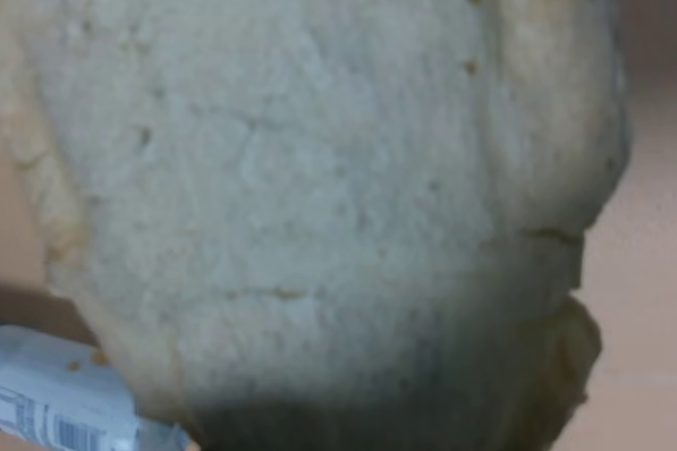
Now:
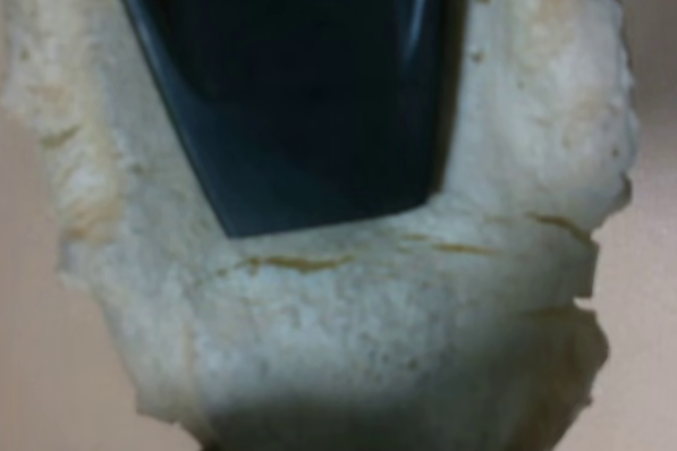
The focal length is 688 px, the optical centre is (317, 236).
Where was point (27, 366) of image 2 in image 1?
out of view
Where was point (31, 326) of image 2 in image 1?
out of view
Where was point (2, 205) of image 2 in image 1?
out of view
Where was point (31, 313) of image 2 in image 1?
out of view
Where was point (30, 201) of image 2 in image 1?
out of view
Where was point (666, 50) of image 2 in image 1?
out of view
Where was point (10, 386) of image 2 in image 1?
out of view
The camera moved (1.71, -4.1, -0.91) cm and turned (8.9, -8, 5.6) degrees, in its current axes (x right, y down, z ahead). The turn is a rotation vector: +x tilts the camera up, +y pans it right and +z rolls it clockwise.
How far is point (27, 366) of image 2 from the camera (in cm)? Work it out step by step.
Match in image 1: out of view, so can't triangulate
Estimated depth ≈ 46.4 cm
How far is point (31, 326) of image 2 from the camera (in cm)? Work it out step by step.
Match in image 1: out of view, so can't triangulate
Estimated depth ≈ 45.8 cm
